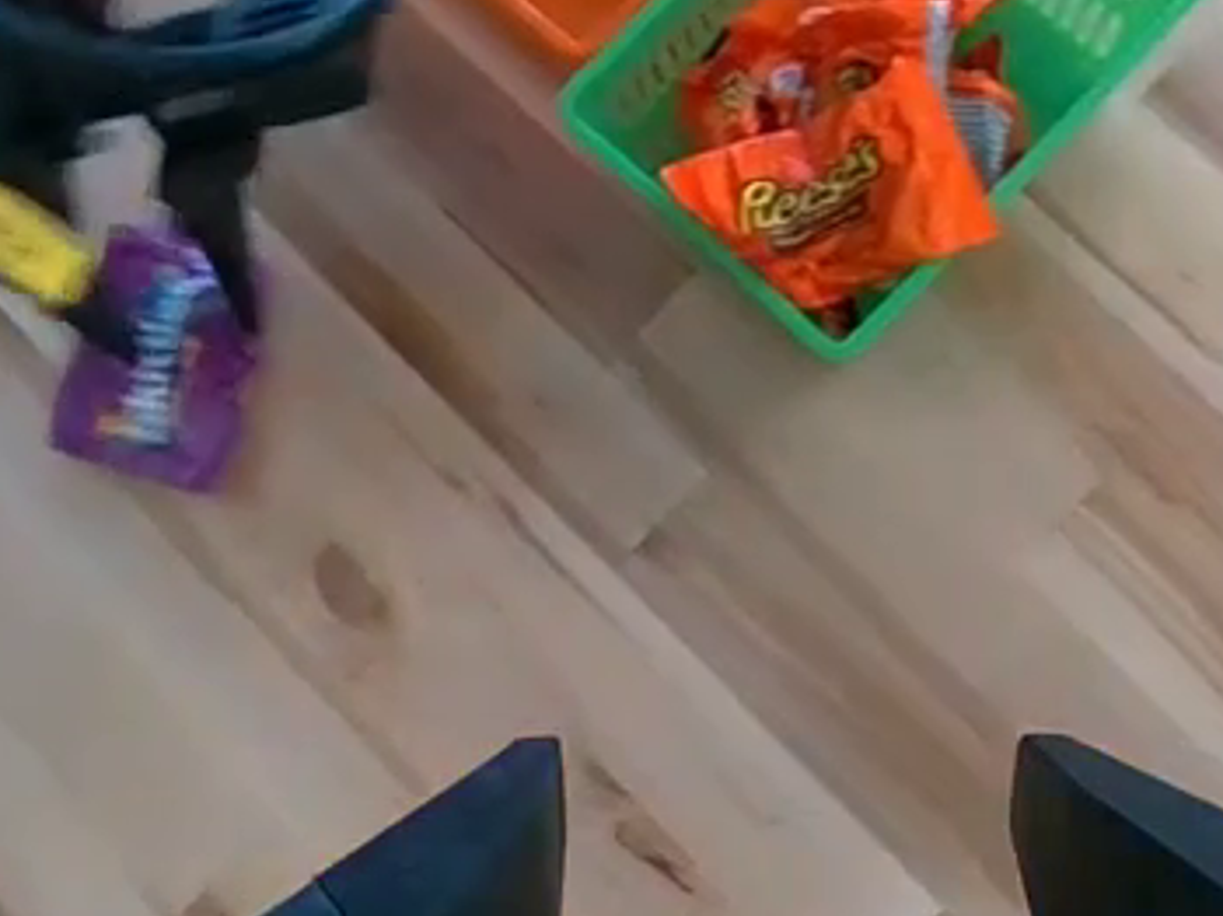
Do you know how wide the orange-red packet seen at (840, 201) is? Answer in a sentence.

For the orange-red packet seen at (840, 201), the width is 6.4 centimeters.

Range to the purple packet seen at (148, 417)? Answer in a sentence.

The range from the camera to the purple packet seen at (148, 417) is 37.5 centimeters.

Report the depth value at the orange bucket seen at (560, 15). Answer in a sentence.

The orange bucket seen at (560, 15) is at a depth of 38.3 centimeters.

